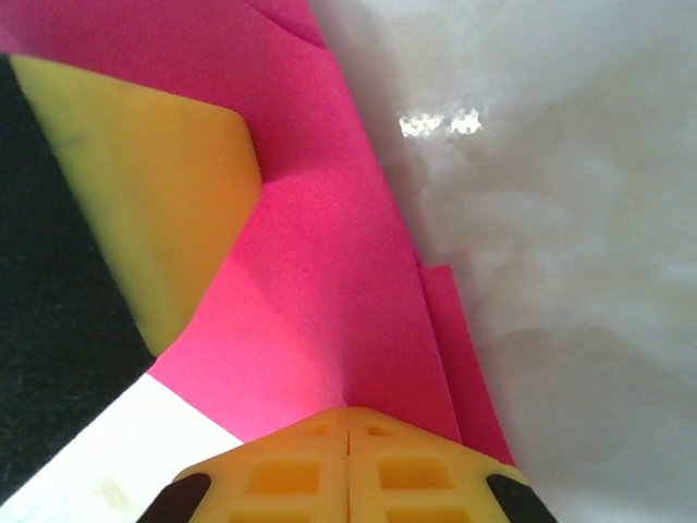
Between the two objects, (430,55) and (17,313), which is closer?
(17,313)

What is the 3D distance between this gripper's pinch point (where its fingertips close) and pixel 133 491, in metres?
0.11

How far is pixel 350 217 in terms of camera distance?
75 mm

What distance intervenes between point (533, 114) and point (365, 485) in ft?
0.19

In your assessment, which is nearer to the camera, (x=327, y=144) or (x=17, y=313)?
(x=17, y=313)

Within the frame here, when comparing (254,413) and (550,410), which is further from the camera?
(254,413)

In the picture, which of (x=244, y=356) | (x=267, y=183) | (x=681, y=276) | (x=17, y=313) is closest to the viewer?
(x=17, y=313)

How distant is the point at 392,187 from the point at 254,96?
29 millimetres

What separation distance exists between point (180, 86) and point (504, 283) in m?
0.07

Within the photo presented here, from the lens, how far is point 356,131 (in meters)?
0.07

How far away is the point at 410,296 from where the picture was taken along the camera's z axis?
0.08m

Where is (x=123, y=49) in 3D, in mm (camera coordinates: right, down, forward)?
(-44, -43, 84)

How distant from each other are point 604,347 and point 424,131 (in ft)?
0.15

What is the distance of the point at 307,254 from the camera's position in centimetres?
8.2

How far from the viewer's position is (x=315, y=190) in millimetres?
76

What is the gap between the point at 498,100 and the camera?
0.202 ft

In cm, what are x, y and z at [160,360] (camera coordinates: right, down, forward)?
(-5.2, 2.6, 11.7)

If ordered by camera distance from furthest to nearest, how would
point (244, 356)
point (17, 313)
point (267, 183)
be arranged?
point (244, 356) → point (267, 183) → point (17, 313)

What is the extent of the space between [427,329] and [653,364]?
0.115 feet

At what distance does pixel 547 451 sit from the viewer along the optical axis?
0.08 m

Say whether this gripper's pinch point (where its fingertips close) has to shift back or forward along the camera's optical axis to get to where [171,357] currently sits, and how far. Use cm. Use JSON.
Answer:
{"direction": "forward", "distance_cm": 2.1}

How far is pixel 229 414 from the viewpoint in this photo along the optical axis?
112mm

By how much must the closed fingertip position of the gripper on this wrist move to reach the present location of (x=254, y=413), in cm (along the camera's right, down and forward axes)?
(-2.4, 0.2, 1.4)

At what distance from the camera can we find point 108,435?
14.9 cm

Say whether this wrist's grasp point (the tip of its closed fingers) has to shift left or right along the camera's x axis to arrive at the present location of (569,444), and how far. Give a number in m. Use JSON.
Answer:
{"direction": "right", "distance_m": 0.039}

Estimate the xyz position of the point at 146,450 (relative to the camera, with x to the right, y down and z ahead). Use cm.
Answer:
(-6.7, 6.1, 14.1)
